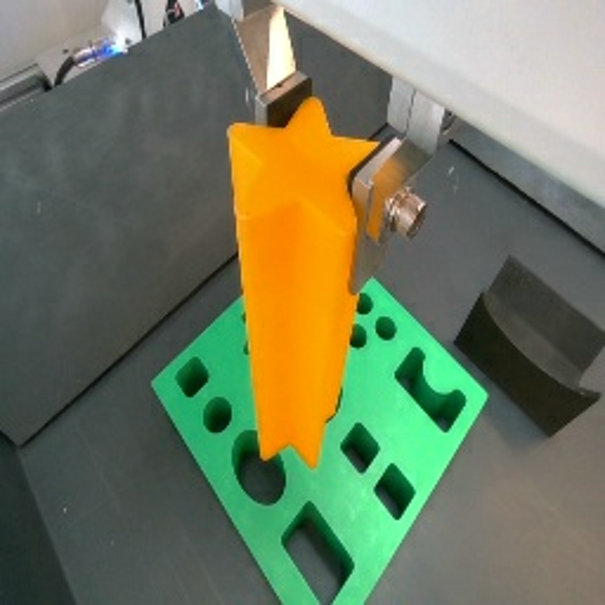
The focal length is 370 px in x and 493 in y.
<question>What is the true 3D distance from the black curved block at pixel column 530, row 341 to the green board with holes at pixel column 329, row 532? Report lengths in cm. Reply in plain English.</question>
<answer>Going straight from the black curved block at pixel column 530, row 341 to the green board with holes at pixel column 329, row 532 covers 29.3 centimetres.</answer>
